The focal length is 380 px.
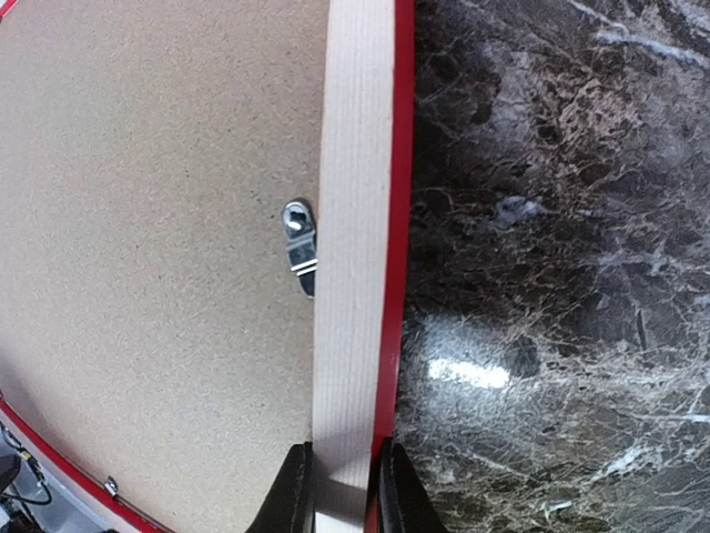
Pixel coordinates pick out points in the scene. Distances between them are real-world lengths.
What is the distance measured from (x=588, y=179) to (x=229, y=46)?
120 millimetres

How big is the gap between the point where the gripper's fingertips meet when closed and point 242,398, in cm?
3.5

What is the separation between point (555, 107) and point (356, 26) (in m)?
0.08

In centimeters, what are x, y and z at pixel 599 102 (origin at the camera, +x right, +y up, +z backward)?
(8.4, 5.4, -9.8)

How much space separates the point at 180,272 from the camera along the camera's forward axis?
107 mm

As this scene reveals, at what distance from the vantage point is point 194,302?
0.350ft

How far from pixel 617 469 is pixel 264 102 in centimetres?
19.8

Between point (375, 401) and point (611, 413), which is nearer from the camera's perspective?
point (375, 401)

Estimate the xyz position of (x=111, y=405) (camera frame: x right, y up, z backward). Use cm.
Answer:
(-9.7, -5.8, -13.0)

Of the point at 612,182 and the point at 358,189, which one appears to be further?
the point at 612,182

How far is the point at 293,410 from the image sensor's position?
99 mm

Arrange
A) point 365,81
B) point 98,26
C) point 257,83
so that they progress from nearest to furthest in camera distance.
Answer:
point 365,81
point 257,83
point 98,26

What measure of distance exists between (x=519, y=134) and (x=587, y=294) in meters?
0.06

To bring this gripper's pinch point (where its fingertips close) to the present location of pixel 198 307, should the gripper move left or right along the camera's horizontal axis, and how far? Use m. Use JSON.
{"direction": "left", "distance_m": 0.044}

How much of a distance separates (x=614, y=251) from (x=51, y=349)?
24.4 centimetres

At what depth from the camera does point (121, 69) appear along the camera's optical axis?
10.9cm

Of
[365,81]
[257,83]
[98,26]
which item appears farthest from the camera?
[98,26]

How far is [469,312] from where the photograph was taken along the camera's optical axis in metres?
0.13

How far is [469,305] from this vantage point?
0.13 meters

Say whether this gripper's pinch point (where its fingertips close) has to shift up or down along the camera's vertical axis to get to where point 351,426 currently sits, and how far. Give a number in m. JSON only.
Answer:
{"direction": "up", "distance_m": 0.017}

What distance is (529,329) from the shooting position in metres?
0.12

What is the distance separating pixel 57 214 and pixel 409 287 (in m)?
0.15

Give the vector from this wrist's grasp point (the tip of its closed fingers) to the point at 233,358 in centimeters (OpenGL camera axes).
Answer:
(-3.3, 2.6, -1.1)

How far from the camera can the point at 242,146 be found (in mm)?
95

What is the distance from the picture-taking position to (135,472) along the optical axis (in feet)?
0.43

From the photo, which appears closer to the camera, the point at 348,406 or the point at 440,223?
the point at 348,406

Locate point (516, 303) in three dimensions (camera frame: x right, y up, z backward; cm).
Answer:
(6.1, -1.3, -12.5)
